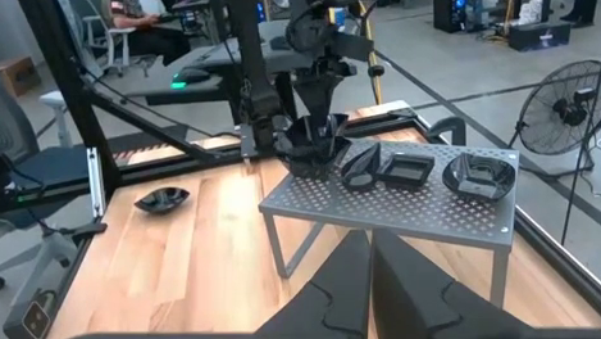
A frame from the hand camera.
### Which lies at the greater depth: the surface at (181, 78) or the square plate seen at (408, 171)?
Farther: the surface at (181, 78)

